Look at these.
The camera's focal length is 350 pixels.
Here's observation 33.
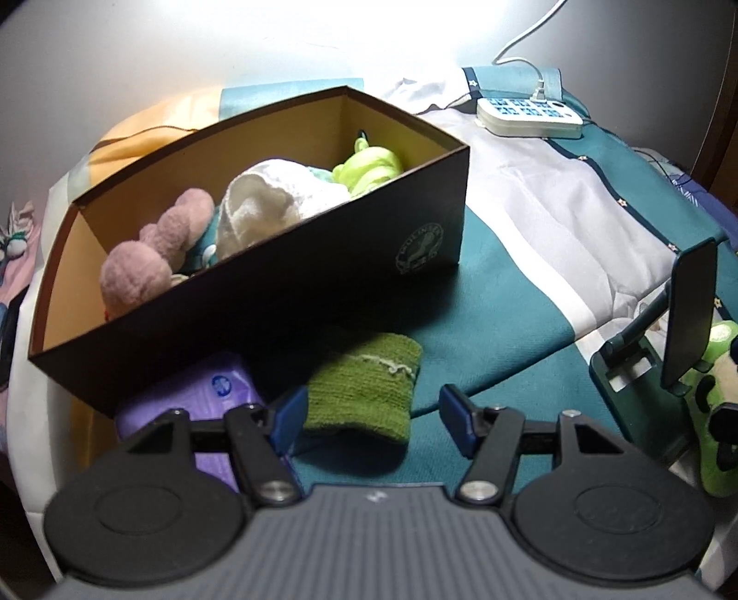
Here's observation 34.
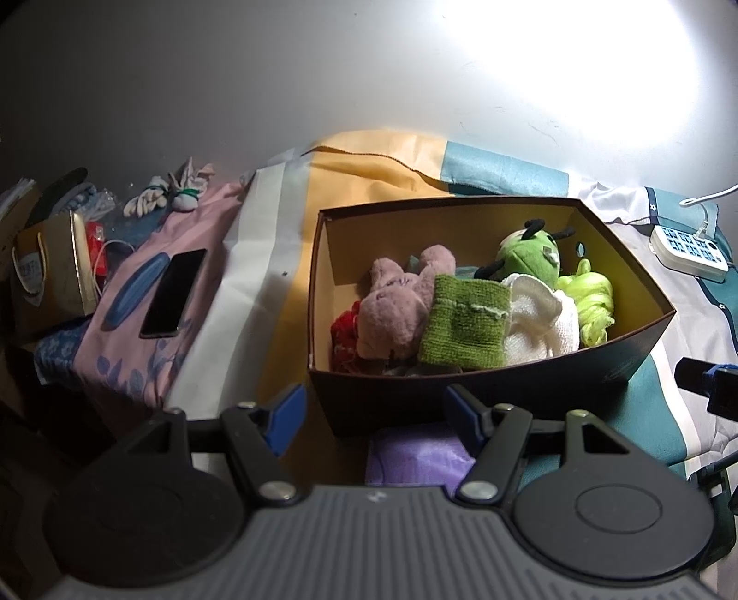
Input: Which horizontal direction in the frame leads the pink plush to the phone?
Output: left
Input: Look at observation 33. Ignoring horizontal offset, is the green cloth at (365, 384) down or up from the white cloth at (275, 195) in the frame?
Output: down
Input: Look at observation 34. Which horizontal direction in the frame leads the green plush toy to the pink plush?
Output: left
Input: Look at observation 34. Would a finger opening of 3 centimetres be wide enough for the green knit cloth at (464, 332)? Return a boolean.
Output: false
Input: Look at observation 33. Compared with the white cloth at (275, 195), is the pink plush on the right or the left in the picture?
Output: left
